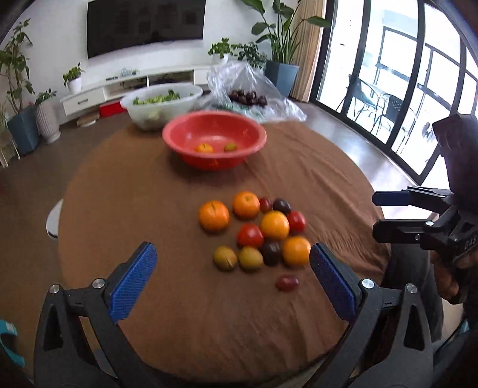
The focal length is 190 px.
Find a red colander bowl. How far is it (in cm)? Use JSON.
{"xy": [218, 128], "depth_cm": 42.3}
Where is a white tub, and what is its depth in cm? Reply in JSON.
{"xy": [150, 116], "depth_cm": 39.5}
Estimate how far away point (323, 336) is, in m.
0.148
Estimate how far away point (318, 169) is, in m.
0.379
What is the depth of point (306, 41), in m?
1.780
